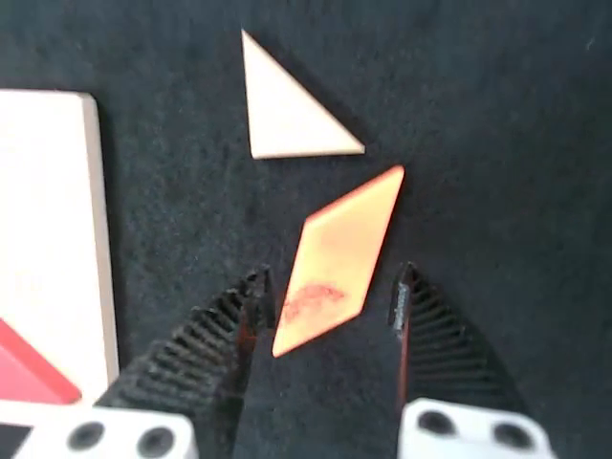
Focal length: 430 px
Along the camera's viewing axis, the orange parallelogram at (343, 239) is 14.2 centimeters out.
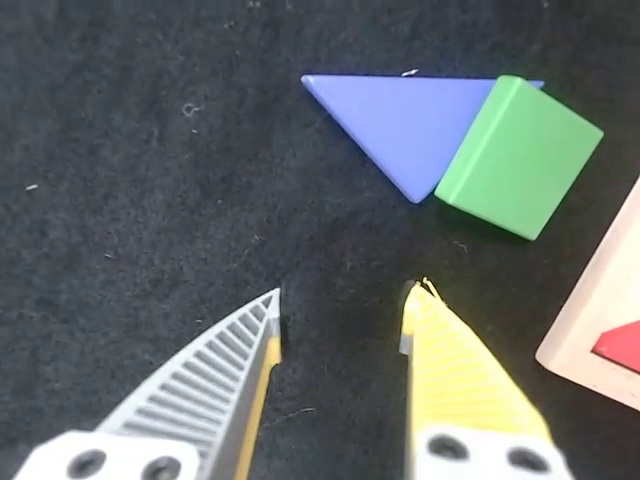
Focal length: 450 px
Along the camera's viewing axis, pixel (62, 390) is 15.0 centimeters out.
